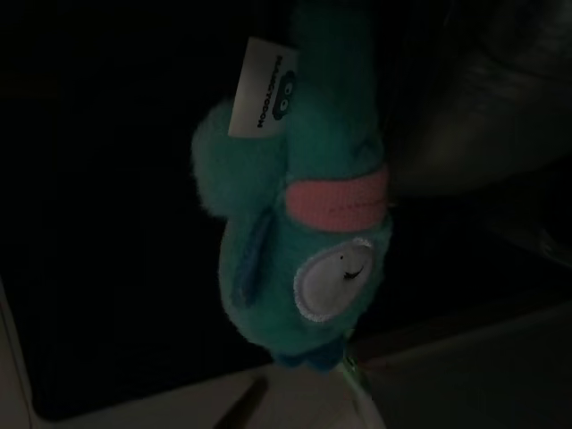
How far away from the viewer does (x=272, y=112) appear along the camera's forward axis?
0.095 m
